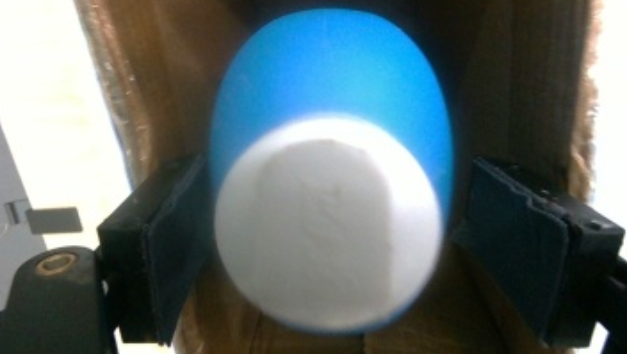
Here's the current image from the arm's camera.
Prompt: What's the as-the-crow-flies distance from pixel (321, 232) to pixel (512, 47)? Report lengths in cm.
Response: 7.4

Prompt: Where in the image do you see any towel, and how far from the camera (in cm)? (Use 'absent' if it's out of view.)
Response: absent

